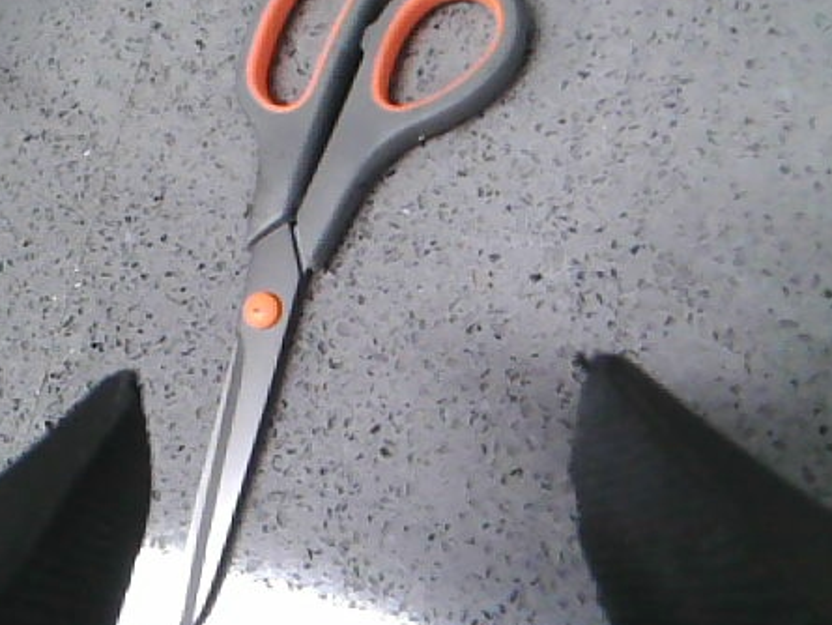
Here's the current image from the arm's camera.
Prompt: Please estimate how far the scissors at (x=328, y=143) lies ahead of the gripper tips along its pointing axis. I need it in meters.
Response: About 0.142 meters, forward only.

